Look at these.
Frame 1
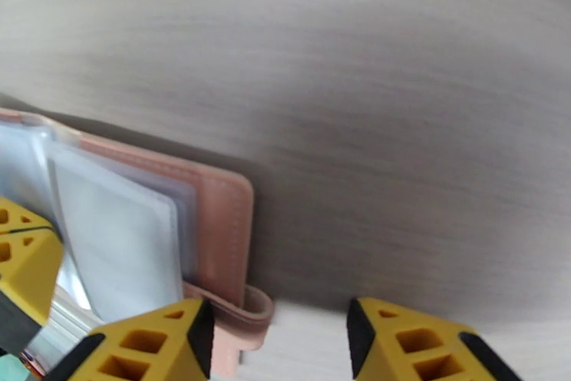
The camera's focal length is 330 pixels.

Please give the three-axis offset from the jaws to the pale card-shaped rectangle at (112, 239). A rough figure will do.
58 mm to the left, 20 mm up and 10 mm forward
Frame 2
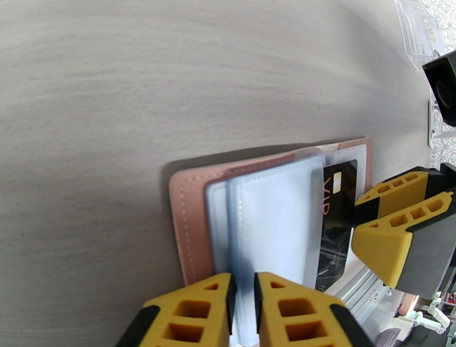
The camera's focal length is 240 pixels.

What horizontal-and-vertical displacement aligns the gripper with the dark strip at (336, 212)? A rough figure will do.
55 mm to the right and 4 mm up
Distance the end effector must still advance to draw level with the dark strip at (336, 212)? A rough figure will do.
43 mm
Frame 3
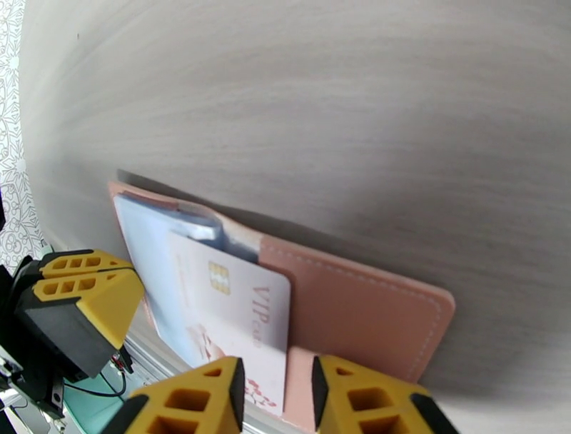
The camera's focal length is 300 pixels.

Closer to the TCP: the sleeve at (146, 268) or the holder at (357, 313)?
The holder
